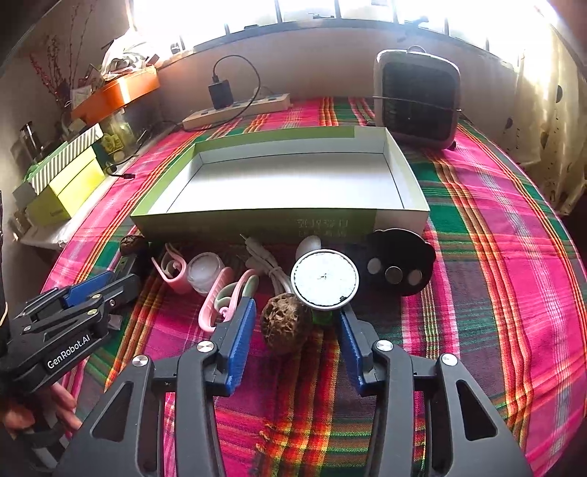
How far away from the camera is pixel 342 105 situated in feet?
1.34

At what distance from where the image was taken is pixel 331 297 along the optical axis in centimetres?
10.4

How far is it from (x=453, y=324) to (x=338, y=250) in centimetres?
9.6

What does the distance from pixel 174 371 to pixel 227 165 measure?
9.99 inches

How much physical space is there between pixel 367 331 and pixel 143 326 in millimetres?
154

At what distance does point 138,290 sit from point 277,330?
128 mm

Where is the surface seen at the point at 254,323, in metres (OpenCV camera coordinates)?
(-0.019, 0.040, 0.110)

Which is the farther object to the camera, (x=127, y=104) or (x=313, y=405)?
(x=127, y=104)

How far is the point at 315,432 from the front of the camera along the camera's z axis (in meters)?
0.09

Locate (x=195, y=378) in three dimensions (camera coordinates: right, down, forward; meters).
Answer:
(-0.031, 0.042, 0.059)

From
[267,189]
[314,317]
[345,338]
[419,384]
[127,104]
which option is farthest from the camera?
[127,104]

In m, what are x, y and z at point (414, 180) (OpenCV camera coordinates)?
(0.092, -0.049, 0.147)

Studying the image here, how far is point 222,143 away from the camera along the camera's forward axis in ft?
0.85

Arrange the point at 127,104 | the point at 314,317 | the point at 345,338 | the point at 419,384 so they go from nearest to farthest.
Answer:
1. the point at 419,384
2. the point at 345,338
3. the point at 314,317
4. the point at 127,104

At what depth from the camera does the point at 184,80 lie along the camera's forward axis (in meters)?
0.45

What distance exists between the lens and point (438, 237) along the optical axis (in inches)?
6.02

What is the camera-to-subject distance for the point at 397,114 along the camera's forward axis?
230 mm

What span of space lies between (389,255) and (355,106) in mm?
412

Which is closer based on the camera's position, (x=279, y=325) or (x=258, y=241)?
(x=279, y=325)

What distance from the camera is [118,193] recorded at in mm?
299

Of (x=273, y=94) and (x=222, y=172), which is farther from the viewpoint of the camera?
(x=273, y=94)

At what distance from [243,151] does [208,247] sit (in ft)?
0.48

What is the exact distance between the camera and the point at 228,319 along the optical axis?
0.383ft
